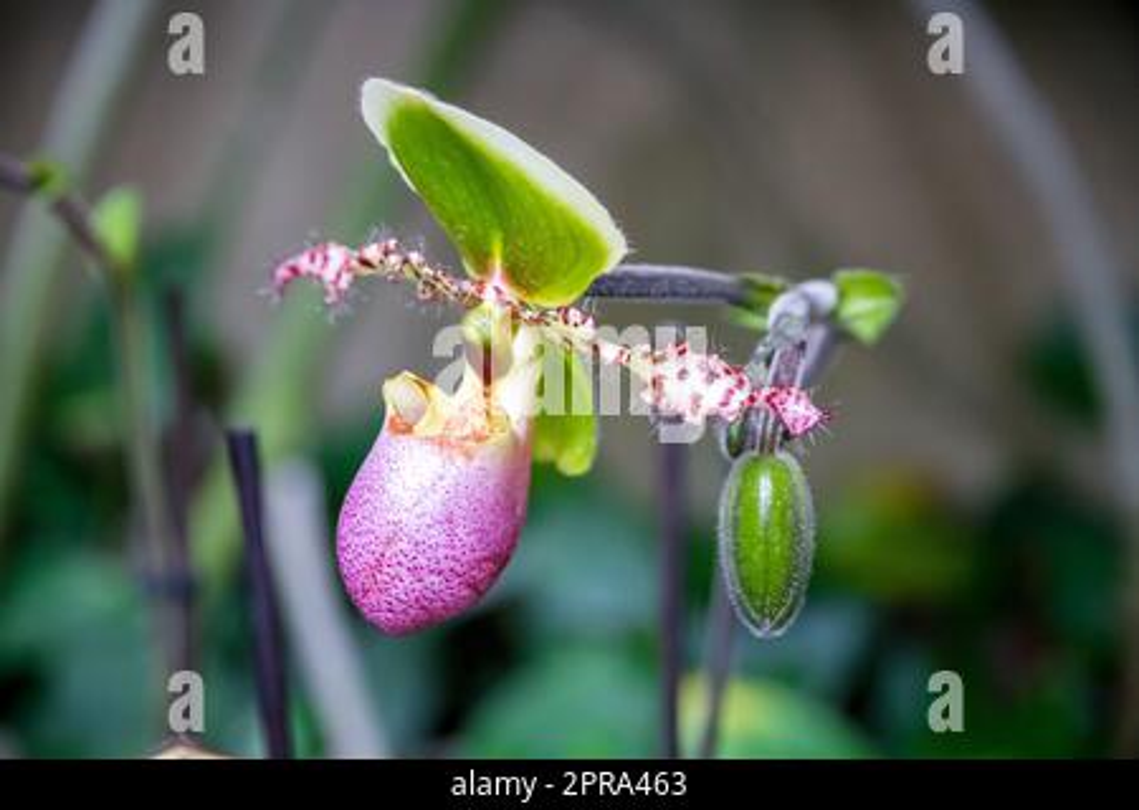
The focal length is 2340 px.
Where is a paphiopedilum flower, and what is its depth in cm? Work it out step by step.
Location: (434, 504)
Edge pixels: (388, 631), (479, 378)
Apparent size = sqrt((479 - 388)^2 + (631 - 378)^2) = 269 px
True size ≈ 3.6 cm
Distance from the camera = focal length * true size / apparent size = 2340 * 3.6 / 269 = 31.3 cm
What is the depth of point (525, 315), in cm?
32.4
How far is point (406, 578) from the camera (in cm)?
30.6
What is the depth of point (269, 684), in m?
0.327
